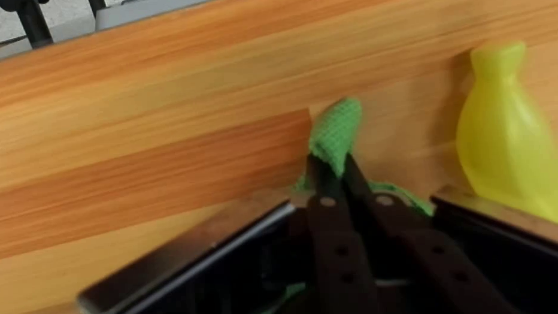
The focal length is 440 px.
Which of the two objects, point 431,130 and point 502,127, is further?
point 431,130

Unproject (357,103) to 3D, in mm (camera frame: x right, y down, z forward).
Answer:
(28, -19, 159)

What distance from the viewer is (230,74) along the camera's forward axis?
154 millimetres

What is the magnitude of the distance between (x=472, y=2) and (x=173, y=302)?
13.2cm

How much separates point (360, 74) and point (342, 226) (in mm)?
67

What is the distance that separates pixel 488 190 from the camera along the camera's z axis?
153mm

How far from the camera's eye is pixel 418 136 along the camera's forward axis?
0.168 metres

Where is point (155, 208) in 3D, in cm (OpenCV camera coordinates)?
(-4.9, 2.0, 17.4)

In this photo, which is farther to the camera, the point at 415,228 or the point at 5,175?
the point at 5,175

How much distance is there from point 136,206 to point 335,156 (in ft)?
0.268

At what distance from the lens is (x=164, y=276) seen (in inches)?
3.54

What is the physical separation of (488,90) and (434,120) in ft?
0.084

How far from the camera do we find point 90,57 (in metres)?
0.149

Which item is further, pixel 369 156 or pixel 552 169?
pixel 369 156

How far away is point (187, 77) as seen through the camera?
0.504 feet

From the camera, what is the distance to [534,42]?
0.506 ft

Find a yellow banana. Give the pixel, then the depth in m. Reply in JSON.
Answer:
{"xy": [513, 140], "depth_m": 0.142}

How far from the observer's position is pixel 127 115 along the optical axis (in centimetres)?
15.8
